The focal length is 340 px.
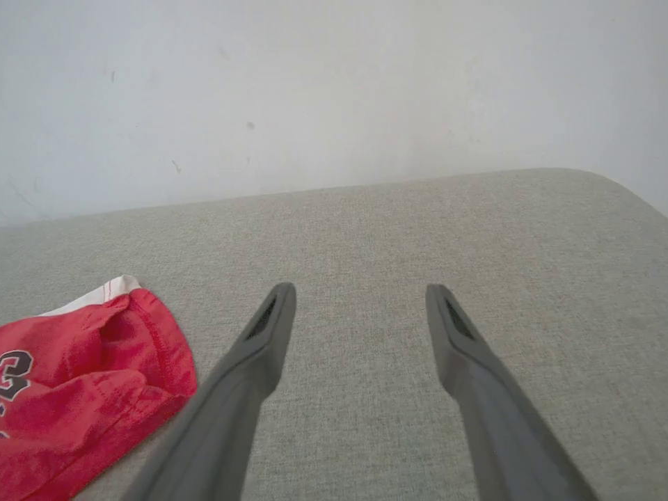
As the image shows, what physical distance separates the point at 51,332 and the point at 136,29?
357 millimetres

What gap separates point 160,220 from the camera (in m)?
0.38

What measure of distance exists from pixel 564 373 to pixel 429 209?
186 mm

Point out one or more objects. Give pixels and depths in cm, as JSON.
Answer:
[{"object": "white wall", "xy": [336, 90], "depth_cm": 43.1}, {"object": "garment", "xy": [24, 396], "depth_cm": 17.8}]

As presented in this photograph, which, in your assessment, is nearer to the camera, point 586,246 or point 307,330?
point 307,330

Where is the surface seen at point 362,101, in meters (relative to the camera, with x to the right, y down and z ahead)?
(0.037, -0.191, 0.439)

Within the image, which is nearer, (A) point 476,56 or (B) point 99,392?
(B) point 99,392

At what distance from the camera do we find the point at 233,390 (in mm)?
73

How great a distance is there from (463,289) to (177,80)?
0.42m

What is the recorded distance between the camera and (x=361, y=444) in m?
0.16

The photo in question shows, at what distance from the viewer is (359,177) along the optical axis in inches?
20.07

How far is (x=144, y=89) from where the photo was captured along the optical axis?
0.44m

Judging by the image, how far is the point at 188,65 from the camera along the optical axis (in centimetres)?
42.0

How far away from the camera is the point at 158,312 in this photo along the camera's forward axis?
9.63 inches

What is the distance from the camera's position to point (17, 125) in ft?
1.56

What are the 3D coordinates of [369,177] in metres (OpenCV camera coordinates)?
(0.052, -0.109, 0.509)

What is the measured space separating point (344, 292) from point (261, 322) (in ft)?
0.50

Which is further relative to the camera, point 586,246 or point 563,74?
point 563,74
